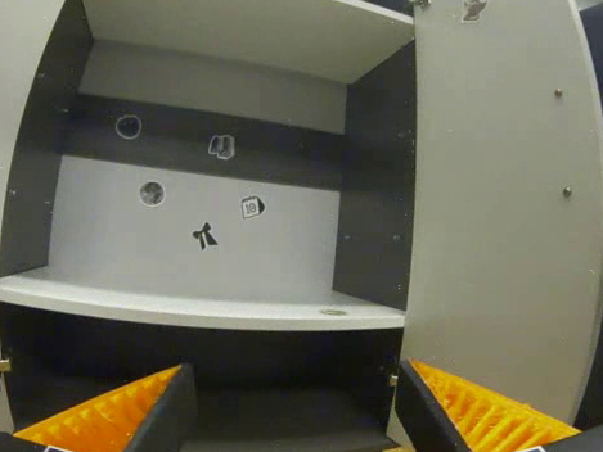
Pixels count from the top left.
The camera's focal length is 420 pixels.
Operator: If you measured straight from the open grey cabinet seen at column 237, row 143 to the spot at column 151, row 118 with a ruler, what would you get? Roughly is fine.
Robot: Roughly 15 cm.
Operator: If you measured straight from the spot at column 189, row 322 to the spot at column 73, row 351 with a ruler, what would you get? Roughly is fine.
Robot: Roughly 33 cm.
Operator: If you measured straight from the spot at column 496, row 19 to the spot at column 188, row 320 with a ruler, what would you get? Roughly is fine.
Robot: Roughly 46 cm.
Operator: If you measured straight from the spot at column 442, row 227 to the spot at column 269, row 343 with a ruler, what would you get? Roughly is fine.
Robot: Roughly 39 cm.
Operator: Taking the spot at column 188, row 320 as the reference, how far behind it is the open grey cabinet seen at column 237, row 143 in depth? Roughly is fine.
Robot: 27 cm behind.
Operator: Please report the distance between the lens and the spot at column 151, row 118. Roughly is fine.
Robot: Close to 60 cm.
Operator: Estimate the distance from the camera to the spot at column 496, row 19. Roughly is fine.
Robot: About 35 cm from the camera.
